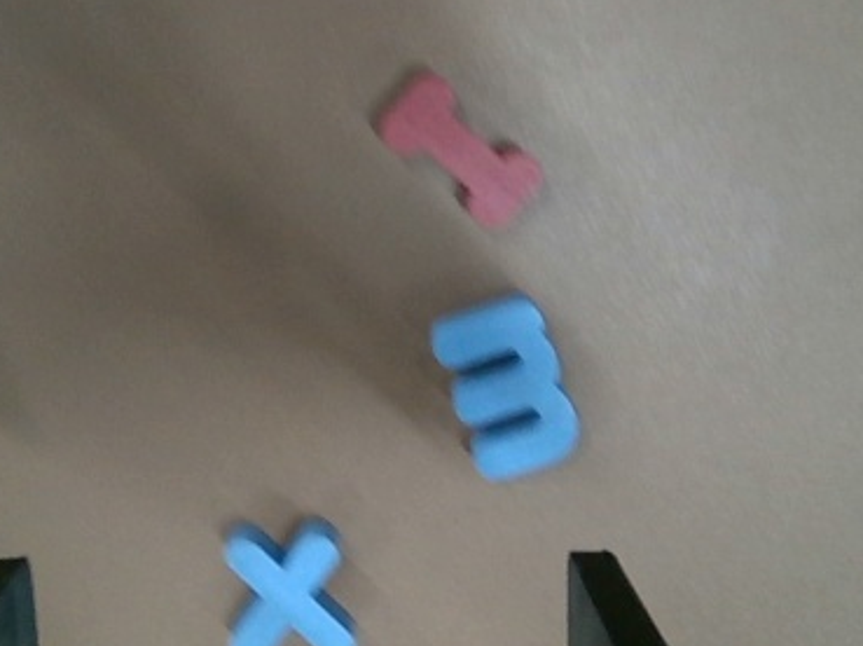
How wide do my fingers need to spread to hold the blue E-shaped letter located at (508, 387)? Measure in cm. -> approximately 2.4 centimetres
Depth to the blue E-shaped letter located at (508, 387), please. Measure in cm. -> approximately 19.4 centimetres
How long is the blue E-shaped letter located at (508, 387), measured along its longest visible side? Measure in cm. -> approximately 3.8 centimetres
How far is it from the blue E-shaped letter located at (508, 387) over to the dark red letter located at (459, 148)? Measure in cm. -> approximately 5.2 centimetres
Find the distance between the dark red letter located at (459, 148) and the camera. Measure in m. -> approximately 0.183 metres
